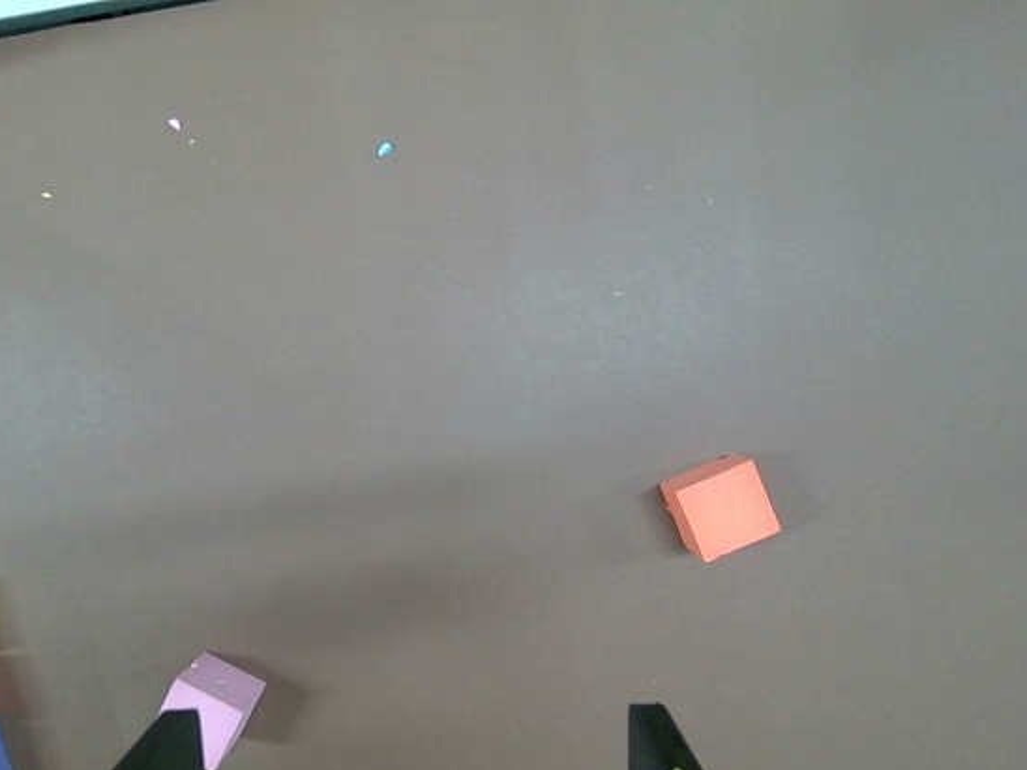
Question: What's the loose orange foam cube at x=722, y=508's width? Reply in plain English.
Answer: Something like 7.0 cm.

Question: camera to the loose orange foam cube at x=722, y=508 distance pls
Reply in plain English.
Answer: Its depth is about 53.9 cm.

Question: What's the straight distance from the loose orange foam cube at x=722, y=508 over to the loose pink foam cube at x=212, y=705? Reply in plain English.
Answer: Roughly 42.6 cm.

